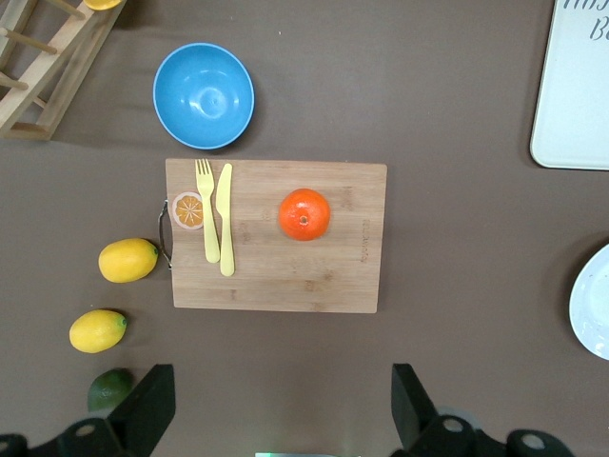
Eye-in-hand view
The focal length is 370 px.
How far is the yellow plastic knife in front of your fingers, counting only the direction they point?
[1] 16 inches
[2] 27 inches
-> [1] 16 inches
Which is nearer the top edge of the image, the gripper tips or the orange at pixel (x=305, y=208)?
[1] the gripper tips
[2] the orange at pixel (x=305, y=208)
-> [2] the orange at pixel (x=305, y=208)
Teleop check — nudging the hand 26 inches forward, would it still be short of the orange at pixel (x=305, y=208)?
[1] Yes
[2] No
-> [2] No
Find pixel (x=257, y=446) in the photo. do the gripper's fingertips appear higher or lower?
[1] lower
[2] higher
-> [2] higher
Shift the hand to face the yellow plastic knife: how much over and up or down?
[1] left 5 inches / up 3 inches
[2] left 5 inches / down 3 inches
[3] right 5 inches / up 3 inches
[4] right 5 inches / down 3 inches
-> [1] left 5 inches / up 3 inches
